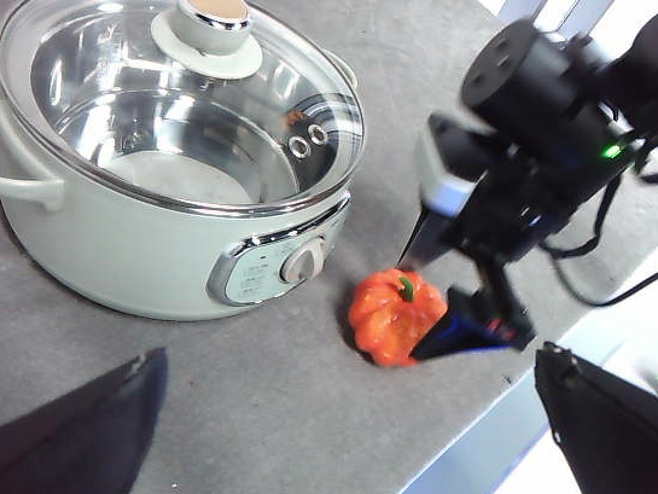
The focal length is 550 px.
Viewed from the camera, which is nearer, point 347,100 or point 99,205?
point 99,205

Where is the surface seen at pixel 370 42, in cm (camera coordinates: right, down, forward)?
(6.0, -29.8, 80.2)

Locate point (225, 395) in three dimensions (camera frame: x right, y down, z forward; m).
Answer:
(-0.074, 0.106, 0.394)

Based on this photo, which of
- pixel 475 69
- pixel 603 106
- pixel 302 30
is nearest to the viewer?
pixel 603 106

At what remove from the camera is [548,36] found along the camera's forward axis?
0.304 metres

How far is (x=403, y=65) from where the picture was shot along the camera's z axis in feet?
2.606

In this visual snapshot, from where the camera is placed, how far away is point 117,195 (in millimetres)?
308

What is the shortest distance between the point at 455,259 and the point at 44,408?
50.0 cm

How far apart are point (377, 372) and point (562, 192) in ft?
0.675

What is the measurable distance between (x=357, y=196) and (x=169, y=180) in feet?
0.632

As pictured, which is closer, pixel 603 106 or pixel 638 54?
pixel 638 54

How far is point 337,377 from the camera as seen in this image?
0.431 meters

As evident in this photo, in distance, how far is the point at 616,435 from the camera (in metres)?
0.098

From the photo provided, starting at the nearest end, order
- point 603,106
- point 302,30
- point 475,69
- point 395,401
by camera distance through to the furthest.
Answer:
1. point 603,106
2. point 475,69
3. point 395,401
4. point 302,30

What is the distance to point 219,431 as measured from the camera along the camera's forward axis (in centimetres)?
37.7

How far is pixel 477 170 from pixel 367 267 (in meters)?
0.197

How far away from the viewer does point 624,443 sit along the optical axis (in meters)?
0.096

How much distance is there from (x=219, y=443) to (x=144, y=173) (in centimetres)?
23.9

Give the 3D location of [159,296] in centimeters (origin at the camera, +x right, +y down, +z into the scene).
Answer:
(-11.1, 3.3, 36.7)

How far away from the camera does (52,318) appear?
0.393m

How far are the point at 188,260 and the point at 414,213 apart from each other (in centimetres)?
31.3

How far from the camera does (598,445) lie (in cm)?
10.4

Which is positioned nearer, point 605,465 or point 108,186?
point 605,465
